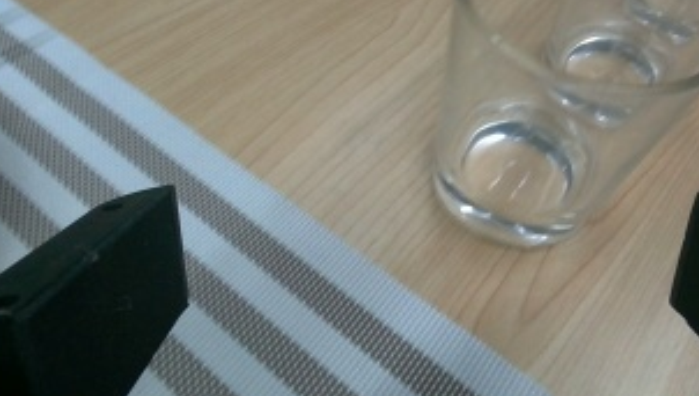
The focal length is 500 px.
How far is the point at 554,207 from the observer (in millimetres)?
154

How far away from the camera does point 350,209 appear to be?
0.623 ft

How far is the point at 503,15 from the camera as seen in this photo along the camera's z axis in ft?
0.553

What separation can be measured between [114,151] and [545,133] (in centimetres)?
16.4

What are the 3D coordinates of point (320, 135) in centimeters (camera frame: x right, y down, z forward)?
(-1.2, -2.6, 21.0)

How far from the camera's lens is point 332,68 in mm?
232

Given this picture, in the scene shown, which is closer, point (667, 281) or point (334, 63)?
point (667, 281)

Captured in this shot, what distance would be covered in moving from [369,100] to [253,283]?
9.5 centimetres

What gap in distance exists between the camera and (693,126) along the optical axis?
0.211 metres

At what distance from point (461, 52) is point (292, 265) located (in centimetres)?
9.2

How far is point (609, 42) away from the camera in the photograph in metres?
0.171

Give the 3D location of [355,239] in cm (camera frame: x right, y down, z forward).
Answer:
(0.2, 1.5, 18.3)

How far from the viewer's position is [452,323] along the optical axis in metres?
0.165

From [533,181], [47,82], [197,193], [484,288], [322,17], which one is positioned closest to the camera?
[533,181]

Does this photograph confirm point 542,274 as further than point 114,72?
No

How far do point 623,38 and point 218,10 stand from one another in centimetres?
18.7

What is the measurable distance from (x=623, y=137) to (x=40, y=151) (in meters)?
0.209

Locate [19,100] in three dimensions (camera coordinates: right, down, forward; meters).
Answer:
(-0.140, -0.041, 0.221)

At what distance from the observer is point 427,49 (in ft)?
0.782

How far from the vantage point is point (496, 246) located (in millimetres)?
181

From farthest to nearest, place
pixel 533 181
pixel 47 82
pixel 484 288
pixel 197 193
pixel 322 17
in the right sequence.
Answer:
pixel 322 17, pixel 47 82, pixel 197 193, pixel 484 288, pixel 533 181

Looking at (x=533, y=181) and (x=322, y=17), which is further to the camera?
(x=322, y=17)
